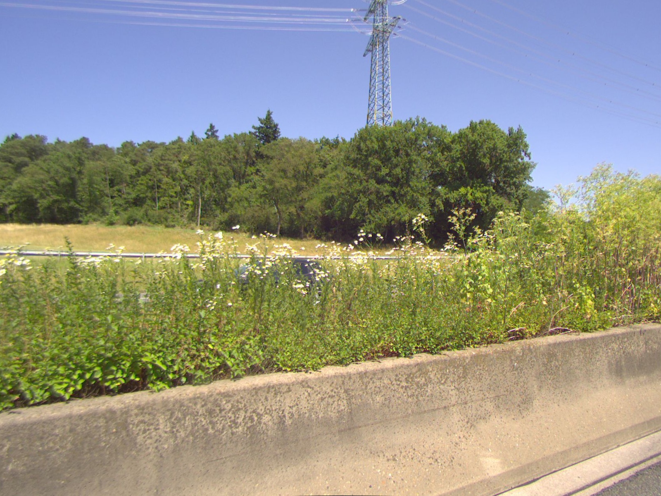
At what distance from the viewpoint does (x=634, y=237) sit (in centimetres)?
415

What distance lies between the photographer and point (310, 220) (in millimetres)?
76664

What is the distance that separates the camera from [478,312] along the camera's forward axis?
3.79m

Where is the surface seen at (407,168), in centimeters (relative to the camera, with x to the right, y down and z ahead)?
(1044, -1037, 5474)

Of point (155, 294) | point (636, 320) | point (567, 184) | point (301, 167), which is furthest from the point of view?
point (301, 167)

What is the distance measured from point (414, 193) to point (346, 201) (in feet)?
33.0

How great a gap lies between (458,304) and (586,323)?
1.29m

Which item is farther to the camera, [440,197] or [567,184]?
[440,197]

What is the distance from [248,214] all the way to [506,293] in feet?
245

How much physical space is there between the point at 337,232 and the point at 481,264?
210ft

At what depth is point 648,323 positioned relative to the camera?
4.02 meters

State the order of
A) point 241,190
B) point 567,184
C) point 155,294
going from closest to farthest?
point 155,294
point 567,184
point 241,190

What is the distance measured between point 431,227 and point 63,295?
65776 mm

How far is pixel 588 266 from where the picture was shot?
16.4 feet

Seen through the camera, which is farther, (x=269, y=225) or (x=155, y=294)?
(x=269, y=225)

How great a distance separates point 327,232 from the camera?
70351 millimetres

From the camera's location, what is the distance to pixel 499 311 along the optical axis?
11.6 feet

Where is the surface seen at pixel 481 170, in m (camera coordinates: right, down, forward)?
(21.05, -10.38, 55.87)

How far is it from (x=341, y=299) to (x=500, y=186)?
64774mm

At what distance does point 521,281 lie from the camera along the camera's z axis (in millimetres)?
3785

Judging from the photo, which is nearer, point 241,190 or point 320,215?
point 320,215

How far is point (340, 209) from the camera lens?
2607 inches

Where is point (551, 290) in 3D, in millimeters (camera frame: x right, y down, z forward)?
(2099, 391, 3777)
